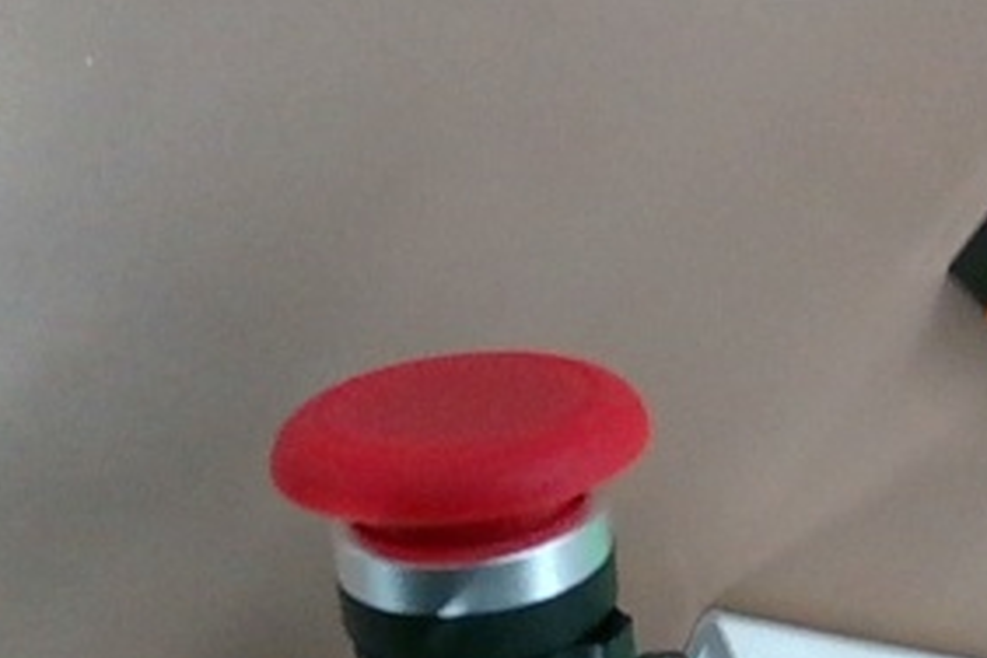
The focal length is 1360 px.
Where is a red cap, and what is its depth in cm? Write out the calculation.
Pixel: (456, 456)
Edges: (275, 474), (644, 440)
Apparent span = √((644 - 275)² + (474 - 440)²) = 371 px
Physical span ≈ 4.0 cm
Depth = focal length · physical span / apparent span = 1360 · 4.0 / 371 = 14.7 cm
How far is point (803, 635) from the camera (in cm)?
47.1
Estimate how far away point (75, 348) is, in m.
0.39
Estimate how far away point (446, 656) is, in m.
0.14
